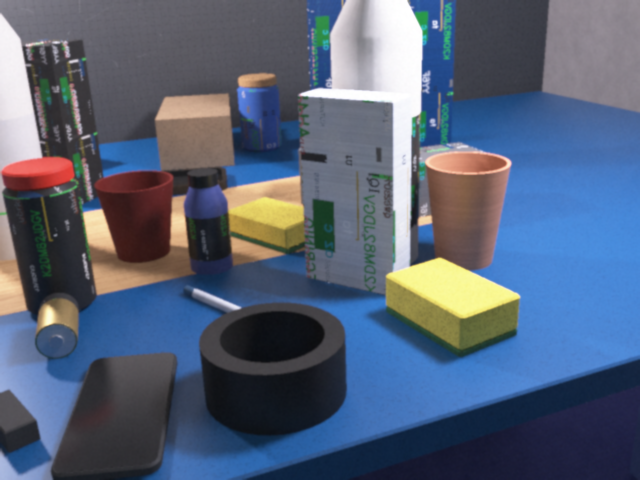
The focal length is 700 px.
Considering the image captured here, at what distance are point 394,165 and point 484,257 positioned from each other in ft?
0.528

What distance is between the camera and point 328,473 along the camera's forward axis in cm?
46.5

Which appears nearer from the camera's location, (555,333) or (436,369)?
(436,369)

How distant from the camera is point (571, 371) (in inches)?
21.08

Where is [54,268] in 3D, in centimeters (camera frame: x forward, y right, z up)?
(62.6, -23.7, -2.5)

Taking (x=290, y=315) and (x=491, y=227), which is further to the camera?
(x=491, y=227)

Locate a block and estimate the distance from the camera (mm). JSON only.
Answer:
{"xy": [16, 423], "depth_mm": 470}

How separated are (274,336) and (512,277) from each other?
0.272 metres

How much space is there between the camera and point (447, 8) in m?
0.987

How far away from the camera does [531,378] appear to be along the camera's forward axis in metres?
0.529

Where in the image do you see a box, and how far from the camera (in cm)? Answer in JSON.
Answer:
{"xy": [356, 185], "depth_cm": 64.5}

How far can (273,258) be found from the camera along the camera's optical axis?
0.764 meters

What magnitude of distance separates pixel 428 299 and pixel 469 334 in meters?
0.045

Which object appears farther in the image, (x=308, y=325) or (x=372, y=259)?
(x=372, y=259)

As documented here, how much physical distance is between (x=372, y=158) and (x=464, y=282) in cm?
13.6

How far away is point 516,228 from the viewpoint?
82.2 cm

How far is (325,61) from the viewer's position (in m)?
0.994

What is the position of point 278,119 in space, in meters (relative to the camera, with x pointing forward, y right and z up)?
(1.198, -0.071, 0.206)

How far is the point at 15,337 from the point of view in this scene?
2.027 ft
